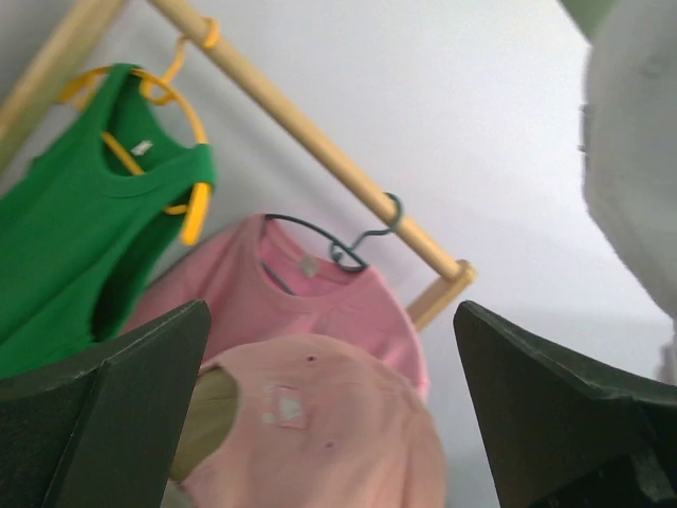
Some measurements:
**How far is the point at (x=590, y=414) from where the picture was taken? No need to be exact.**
7 centimeters.

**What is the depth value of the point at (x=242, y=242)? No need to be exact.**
59 centimeters.

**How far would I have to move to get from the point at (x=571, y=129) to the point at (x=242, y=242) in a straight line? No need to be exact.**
52 centimeters.

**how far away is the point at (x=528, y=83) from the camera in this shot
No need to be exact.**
59 centimeters.

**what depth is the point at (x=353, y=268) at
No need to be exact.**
51 centimeters.

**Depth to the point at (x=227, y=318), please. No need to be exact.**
58 centimeters.

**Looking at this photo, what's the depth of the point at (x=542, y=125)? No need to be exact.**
61 centimeters.

